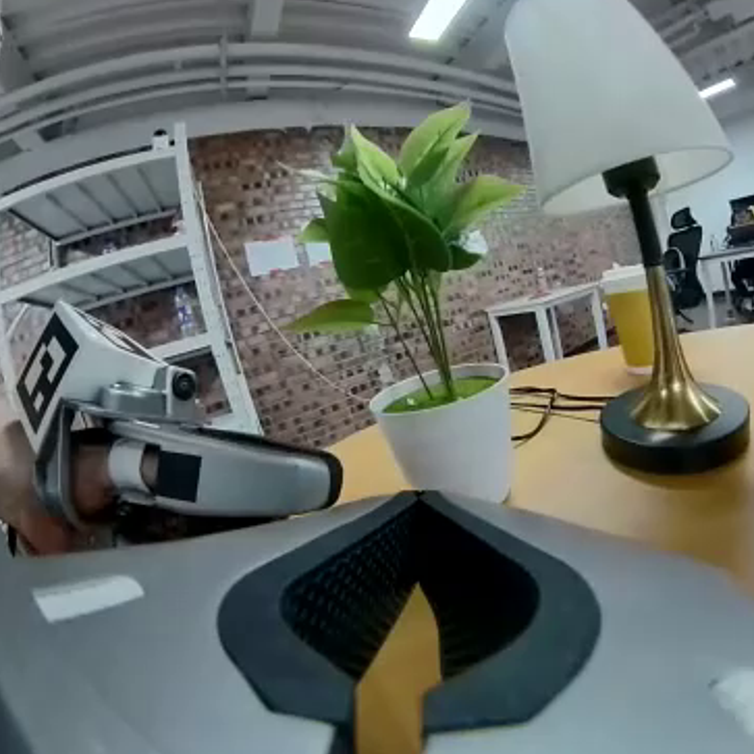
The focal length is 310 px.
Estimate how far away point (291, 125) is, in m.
1.903
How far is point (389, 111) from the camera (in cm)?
225.8
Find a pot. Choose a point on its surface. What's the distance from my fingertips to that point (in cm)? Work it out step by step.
Where the fingertips would meet: pixel (403, 487), depth ~ 10.7 cm
Pot: pixel (445, 428), depth ~ 18.6 cm
Forward = object depth - fingertip depth = 18.6 - 10.7 = 7.9 cm
Right of the fingertips ~ 2.1 cm
Down from the fingertips ~ 0.1 cm
Straight-line distance = sqrt(forward**2 + right**2 + down**2) = sqrt(7.9**2 + 2.1**2 + 0.1**2) = 8.2 cm
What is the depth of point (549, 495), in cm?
20.4
